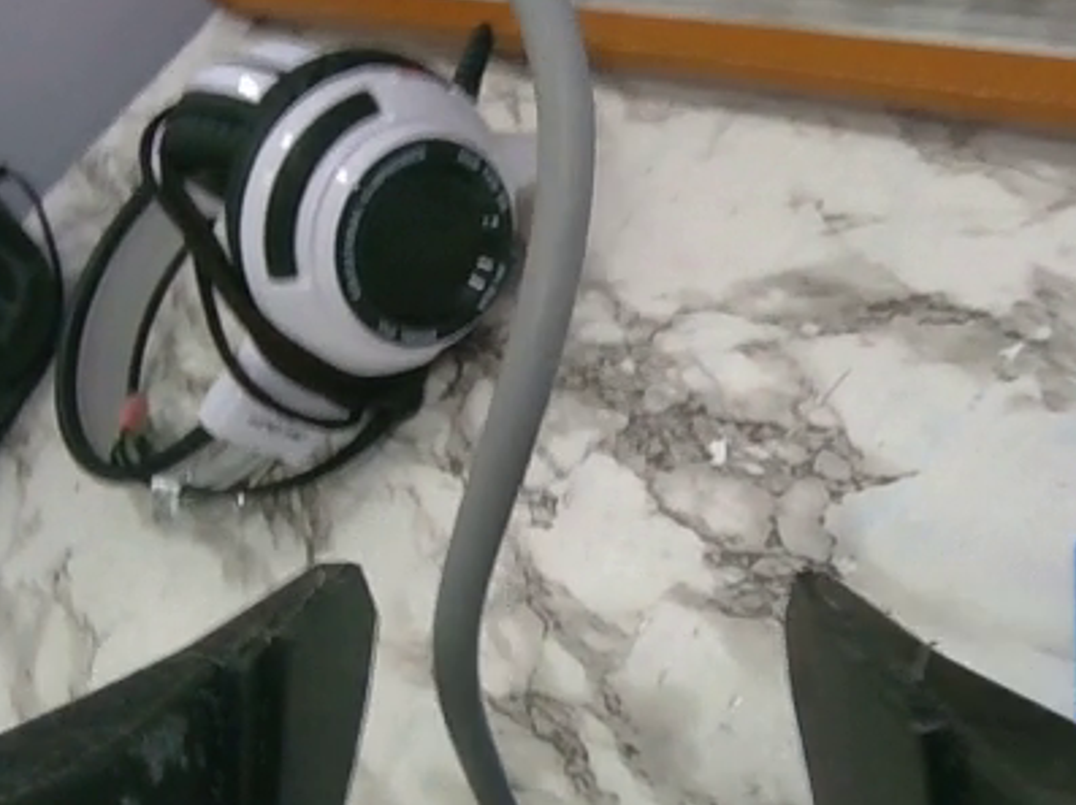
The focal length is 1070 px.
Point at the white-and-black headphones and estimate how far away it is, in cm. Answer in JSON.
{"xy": [353, 174], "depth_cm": 31.1}
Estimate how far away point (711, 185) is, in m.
0.371
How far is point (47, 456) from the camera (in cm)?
47.0
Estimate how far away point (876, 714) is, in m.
0.097
